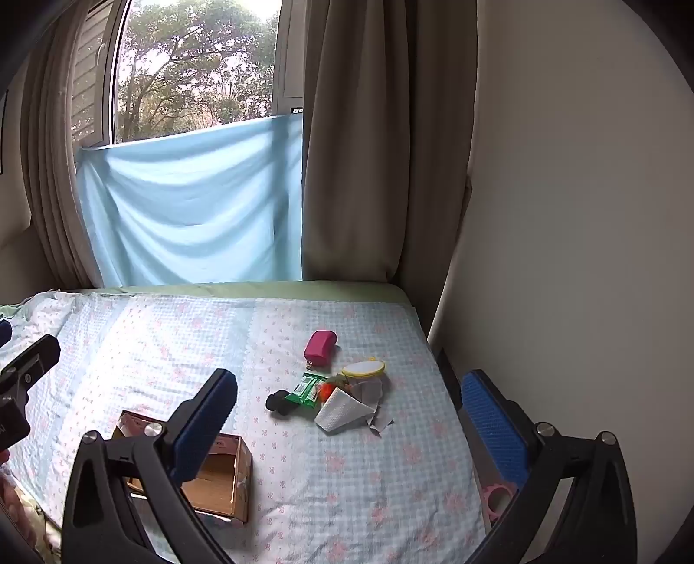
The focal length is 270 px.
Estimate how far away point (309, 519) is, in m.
0.379
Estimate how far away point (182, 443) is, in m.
0.063
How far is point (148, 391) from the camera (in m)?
0.560
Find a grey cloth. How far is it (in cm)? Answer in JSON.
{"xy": [391, 69], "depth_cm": 58.1}
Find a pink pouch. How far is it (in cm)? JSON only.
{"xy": [321, 343], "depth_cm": 71.6}
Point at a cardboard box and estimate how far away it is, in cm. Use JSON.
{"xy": [217, 490], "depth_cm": 39.7}
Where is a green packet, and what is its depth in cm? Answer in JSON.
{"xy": [304, 394], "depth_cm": 59.0}
